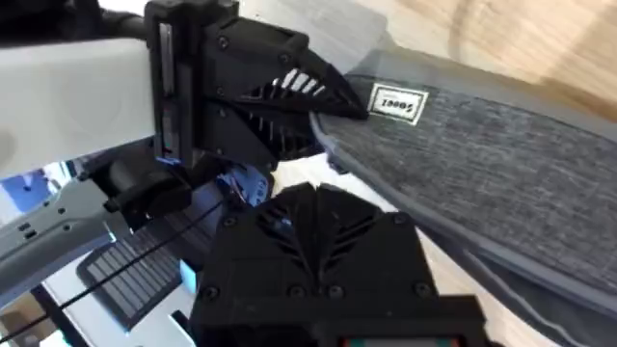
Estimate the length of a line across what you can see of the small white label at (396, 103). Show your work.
True size: about 2.0 cm
Endpoints: (392, 118), (401, 87)
Apparent size = sqrt((401 - 392)^2 + (118 - 87)^2) = 32 px
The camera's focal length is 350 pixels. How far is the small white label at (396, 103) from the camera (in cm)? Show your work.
Distance from the camera = focal length * true size / apparent size = 350 * 2.0 / 32 = 21.9 cm
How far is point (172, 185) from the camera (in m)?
0.39
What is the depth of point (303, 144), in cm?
23.5
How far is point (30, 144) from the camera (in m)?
0.17
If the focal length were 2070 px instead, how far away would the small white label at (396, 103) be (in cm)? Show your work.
Distance from the camera = focal length * true size / apparent size = 2070 * 2.0 / 32 = 129.4 cm
